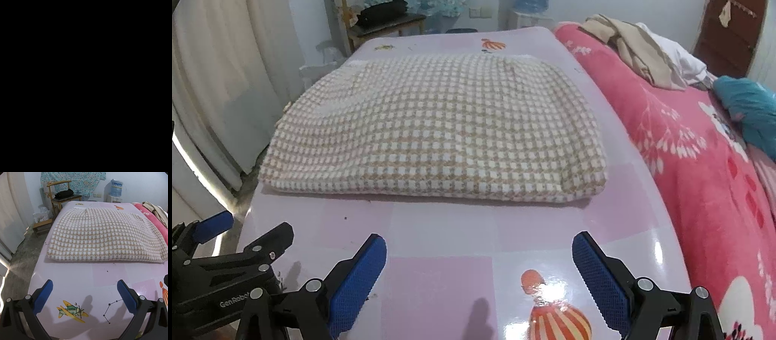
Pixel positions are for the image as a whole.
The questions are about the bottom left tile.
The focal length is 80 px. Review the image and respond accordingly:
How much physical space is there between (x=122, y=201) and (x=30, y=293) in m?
1.903

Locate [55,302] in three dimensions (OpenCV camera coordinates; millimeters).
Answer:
(-64, 104, 148)

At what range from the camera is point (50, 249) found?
191 mm

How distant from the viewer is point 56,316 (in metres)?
0.128

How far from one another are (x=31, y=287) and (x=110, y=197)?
5.833 feet

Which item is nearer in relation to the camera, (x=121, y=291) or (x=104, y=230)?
(x=121, y=291)

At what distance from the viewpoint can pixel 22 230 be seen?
102.8cm

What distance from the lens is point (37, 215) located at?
41.56 inches

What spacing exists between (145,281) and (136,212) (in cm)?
50.9

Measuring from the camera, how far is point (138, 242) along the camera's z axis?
7.76 inches

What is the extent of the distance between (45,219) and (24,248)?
0.597 meters

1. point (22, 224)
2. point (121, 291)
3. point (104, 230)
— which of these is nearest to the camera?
point (121, 291)

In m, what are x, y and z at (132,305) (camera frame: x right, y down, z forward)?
(0.051, 0.050, 0.059)

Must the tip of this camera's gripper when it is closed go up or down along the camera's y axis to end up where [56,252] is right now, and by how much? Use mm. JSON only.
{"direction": "up", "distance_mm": 50}

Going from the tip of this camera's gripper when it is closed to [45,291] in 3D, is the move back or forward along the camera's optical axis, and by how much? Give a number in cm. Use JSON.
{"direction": "back", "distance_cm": 4.6}

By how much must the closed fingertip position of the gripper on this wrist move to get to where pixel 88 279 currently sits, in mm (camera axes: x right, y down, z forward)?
(12, 14, 51)

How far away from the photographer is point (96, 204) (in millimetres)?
489

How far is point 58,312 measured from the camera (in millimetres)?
135

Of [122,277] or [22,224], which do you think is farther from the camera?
[22,224]

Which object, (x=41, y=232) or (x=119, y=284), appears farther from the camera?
(x=41, y=232)

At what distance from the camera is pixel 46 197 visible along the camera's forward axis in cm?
118.4

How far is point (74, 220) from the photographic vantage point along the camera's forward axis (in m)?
0.271

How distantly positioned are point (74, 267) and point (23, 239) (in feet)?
4.337

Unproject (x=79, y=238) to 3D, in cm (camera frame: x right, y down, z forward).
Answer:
(-1.4, -5.1, 22.8)

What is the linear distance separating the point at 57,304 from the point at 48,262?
4.73 inches

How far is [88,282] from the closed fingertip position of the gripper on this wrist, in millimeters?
52

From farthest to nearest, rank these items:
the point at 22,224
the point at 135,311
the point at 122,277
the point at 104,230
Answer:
1. the point at 22,224
2. the point at 104,230
3. the point at 122,277
4. the point at 135,311
